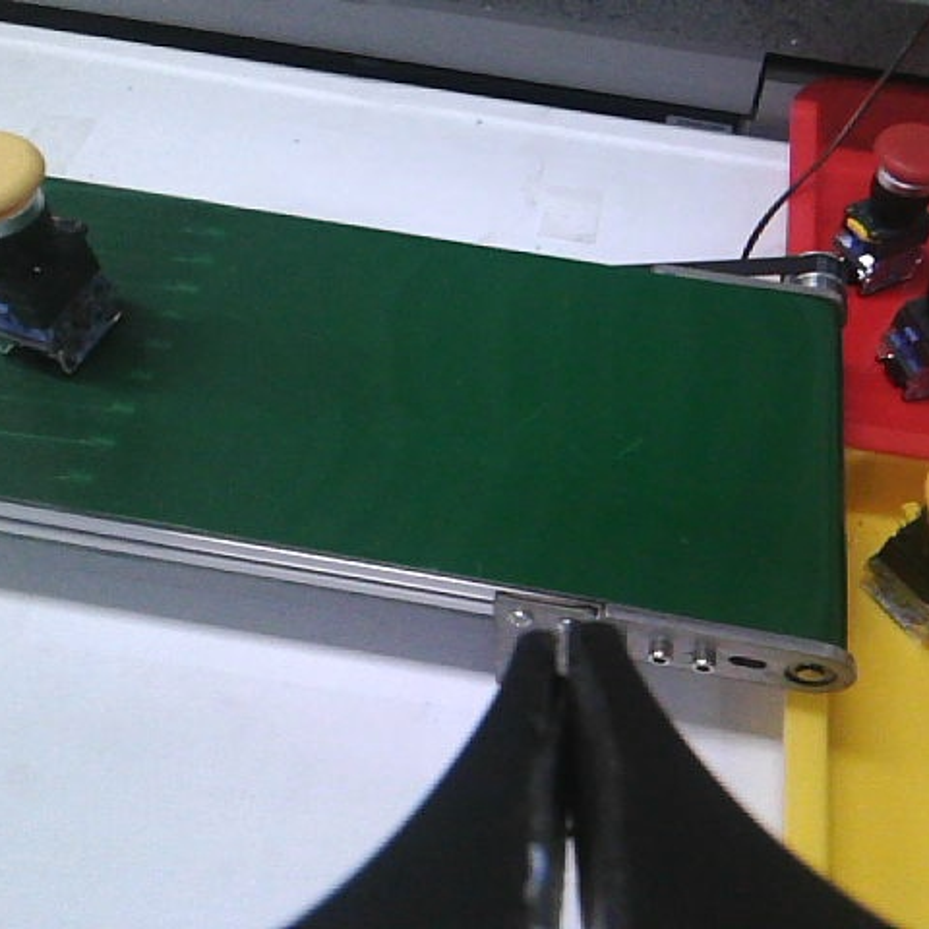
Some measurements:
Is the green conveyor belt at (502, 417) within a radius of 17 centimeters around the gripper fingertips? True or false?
False

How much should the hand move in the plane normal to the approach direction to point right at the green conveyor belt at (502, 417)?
Left: 2.2 centimeters, down: 3.8 centimeters

